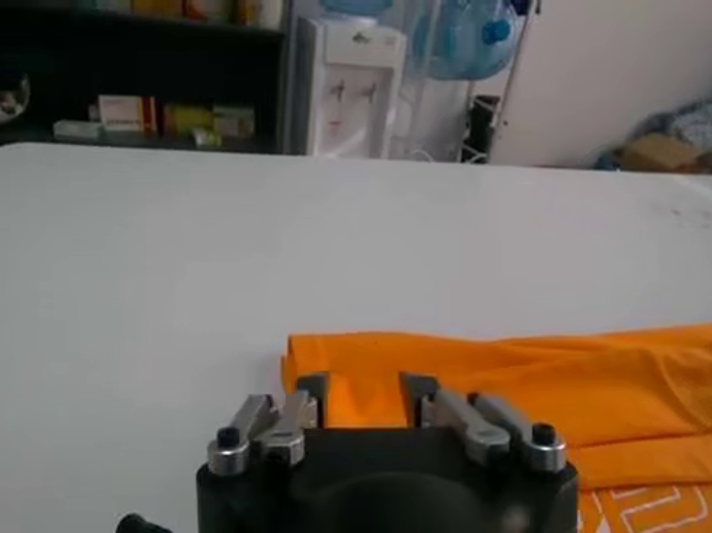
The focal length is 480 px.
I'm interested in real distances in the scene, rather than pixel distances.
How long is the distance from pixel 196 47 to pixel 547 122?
5.091ft

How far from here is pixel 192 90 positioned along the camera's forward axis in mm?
1725

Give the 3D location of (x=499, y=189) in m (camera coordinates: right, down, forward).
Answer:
(0.192, -0.103, 0.641)

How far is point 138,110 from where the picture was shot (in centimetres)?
163.0

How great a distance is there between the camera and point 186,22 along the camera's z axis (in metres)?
1.43

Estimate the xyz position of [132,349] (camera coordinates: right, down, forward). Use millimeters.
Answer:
(-144, 54, 303)

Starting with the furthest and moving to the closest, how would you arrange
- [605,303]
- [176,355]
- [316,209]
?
[316,209], [605,303], [176,355]

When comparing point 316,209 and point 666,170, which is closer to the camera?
point 316,209

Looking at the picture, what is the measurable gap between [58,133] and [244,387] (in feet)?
5.16

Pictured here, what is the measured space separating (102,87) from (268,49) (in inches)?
23.60

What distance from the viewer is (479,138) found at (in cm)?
198.4

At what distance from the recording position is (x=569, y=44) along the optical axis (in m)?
2.04

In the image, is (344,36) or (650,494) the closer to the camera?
(650,494)

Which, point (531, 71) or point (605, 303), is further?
point (531, 71)

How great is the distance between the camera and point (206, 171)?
0.56 m

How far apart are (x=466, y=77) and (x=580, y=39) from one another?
31.37 inches

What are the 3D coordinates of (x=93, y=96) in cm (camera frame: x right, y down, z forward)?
(-92.5, -59.9, 165.5)

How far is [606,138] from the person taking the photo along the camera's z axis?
233.8 centimetres

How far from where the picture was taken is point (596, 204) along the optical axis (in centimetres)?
64.2

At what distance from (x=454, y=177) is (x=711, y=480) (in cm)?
46.2

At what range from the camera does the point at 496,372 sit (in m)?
0.31

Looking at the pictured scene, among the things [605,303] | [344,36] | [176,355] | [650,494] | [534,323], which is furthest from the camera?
[344,36]

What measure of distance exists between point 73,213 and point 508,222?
1.491 ft
